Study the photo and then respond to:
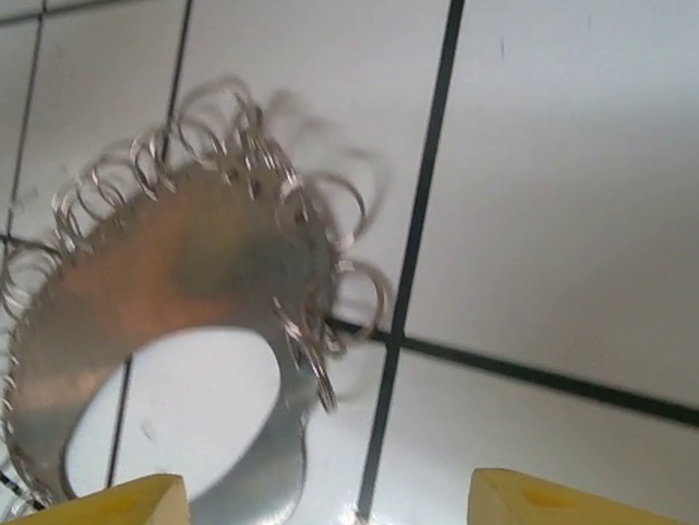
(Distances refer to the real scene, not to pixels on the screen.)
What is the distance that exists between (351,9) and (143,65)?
0.292 ft

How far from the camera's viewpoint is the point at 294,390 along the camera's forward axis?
0.16 metres

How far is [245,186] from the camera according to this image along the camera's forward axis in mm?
174

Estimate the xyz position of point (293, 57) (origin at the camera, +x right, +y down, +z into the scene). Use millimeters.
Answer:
(-16, -59, 171)

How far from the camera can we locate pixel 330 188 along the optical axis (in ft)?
0.52

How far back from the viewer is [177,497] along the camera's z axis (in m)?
0.09

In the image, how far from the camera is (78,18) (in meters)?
0.24

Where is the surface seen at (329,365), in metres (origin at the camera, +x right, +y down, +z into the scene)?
(-0.005, 0.027, 0.154)

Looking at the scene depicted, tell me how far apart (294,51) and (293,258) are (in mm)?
60

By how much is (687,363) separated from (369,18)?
0.11 m

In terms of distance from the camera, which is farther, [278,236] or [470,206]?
[278,236]

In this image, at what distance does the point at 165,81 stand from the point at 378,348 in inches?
4.83

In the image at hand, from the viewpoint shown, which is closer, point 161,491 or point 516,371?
point 161,491

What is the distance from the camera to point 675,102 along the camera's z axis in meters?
0.12

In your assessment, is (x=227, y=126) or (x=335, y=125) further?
(x=227, y=126)

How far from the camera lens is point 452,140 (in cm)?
14.1

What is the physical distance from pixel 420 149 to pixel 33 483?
198 mm

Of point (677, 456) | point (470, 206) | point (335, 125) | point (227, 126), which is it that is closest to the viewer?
point (677, 456)

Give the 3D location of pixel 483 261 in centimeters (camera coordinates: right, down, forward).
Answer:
(3.0, 0.0, 13.4)

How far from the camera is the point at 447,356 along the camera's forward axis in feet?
0.45

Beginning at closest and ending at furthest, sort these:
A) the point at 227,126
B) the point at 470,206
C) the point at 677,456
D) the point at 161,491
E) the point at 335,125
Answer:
1. the point at 161,491
2. the point at 677,456
3. the point at 470,206
4. the point at 335,125
5. the point at 227,126

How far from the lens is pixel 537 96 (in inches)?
5.17

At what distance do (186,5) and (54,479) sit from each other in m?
0.18
